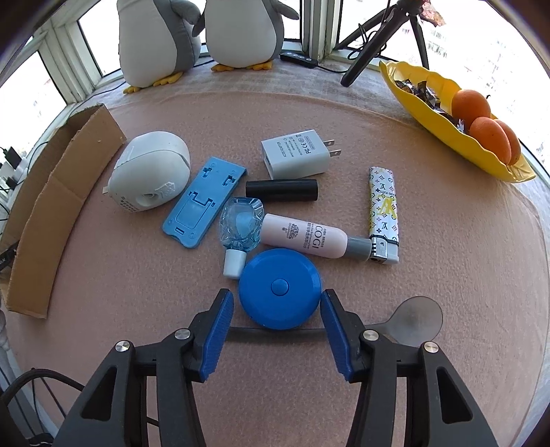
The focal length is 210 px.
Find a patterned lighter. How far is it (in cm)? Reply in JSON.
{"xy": [383, 213], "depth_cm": 14.0}
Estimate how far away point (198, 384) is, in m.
0.110
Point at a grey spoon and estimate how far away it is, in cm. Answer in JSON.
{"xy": [412, 321], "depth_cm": 11.4}
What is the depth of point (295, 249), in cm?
13.2
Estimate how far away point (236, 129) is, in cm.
19.3
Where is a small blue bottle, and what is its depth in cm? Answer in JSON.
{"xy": [240, 228], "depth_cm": 13.6}
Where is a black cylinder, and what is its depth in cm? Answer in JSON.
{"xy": [282, 191], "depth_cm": 14.7}
